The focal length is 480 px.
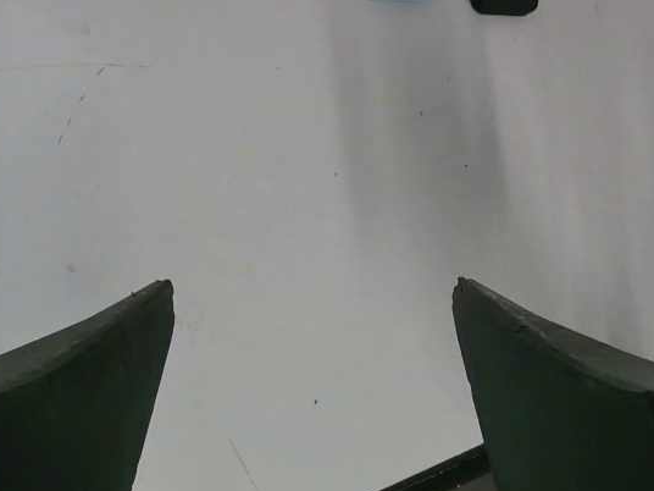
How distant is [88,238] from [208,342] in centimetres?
9.3

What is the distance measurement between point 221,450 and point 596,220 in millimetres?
419

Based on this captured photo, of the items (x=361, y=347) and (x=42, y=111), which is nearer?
(x=42, y=111)

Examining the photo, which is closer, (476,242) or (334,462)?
(334,462)

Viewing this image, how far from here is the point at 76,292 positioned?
257 mm

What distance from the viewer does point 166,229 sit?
281 mm

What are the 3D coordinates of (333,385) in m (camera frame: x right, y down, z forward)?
(0.004, 0.098, 0.333)

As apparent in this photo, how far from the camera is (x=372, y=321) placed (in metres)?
0.350

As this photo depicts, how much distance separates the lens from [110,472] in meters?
0.103

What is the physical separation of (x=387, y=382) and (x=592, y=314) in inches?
9.98

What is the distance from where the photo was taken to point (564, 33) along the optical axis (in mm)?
468

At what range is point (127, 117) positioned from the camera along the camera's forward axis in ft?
0.893

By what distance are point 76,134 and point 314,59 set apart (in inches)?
6.54

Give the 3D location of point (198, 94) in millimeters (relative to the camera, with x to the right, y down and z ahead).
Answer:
(-82, -95, 292)

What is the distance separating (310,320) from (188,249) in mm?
96

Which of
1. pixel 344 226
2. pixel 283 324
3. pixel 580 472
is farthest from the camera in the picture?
pixel 344 226

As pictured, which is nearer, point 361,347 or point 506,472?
point 506,472

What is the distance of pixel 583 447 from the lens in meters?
0.078

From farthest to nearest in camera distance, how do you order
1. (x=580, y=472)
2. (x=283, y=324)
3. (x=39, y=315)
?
(x=283, y=324)
(x=39, y=315)
(x=580, y=472)

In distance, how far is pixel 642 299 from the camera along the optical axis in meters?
0.517

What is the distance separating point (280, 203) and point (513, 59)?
0.898 feet

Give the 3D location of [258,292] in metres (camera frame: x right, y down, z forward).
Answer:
(-0.046, 0.031, 0.307)

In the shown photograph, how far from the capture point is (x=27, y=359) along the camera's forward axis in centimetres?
8.5
